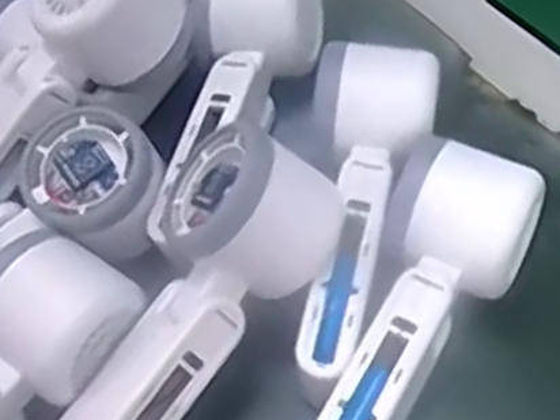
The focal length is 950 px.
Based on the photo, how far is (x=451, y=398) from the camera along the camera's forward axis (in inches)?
15.55

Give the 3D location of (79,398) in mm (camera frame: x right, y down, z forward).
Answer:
(-80, 75, 383)

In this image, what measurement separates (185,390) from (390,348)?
0.081m

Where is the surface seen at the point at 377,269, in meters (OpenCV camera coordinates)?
(0.040, 0.024, 0.387)

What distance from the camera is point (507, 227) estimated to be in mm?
387

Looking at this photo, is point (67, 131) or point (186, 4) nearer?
point (67, 131)

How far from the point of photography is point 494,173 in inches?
15.36

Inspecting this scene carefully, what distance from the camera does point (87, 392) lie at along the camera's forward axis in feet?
1.254

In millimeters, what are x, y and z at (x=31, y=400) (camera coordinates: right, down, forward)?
(-104, 79, 401)

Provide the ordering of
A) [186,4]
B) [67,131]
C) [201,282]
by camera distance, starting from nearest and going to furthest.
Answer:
1. [201,282]
2. [67,131]
3. [186,4]

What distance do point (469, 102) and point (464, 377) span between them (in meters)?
0.145

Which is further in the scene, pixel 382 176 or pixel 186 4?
pixel 186 4

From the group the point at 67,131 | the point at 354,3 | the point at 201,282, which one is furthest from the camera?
the point at 354,3

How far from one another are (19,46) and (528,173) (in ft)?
0.772

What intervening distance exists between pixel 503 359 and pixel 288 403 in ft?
0.304

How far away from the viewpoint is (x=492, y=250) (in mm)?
388

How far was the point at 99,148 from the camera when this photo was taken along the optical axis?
415 mm

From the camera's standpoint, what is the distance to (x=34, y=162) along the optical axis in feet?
1.368

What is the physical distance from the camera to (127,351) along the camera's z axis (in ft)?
1.262

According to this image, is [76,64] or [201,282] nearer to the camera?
[201,282]

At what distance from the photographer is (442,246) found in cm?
38.9

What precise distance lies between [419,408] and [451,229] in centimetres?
7.6

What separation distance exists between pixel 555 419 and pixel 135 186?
0.647 ft
